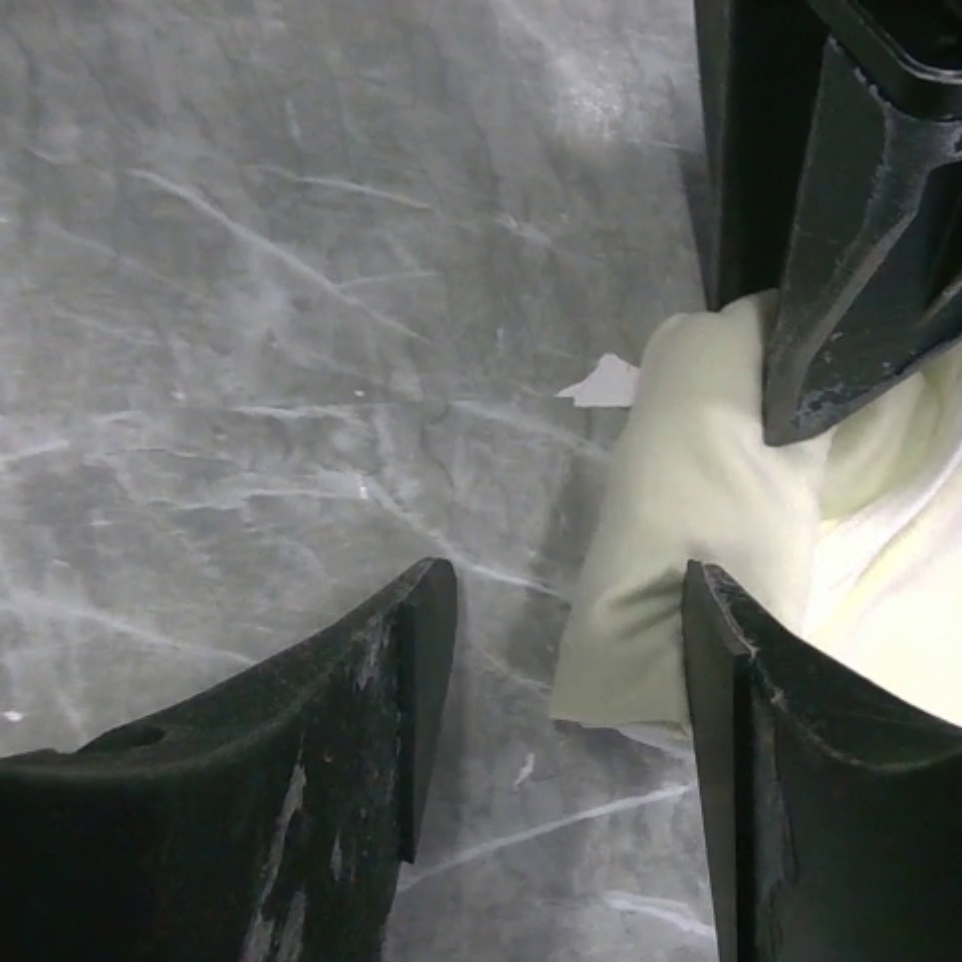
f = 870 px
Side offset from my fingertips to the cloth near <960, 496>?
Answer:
Close to 82 millimetres right.
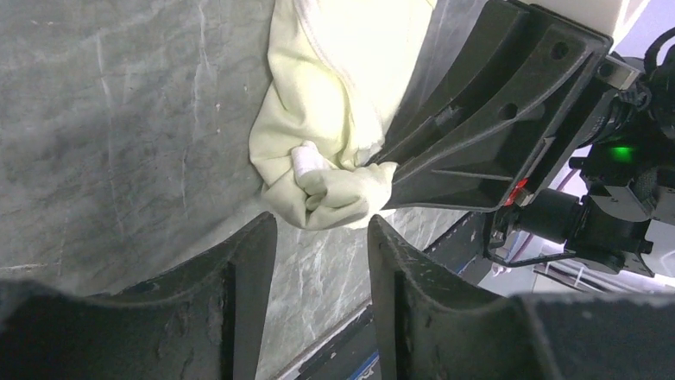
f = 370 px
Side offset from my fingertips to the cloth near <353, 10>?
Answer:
Close to 13 millimetres right.
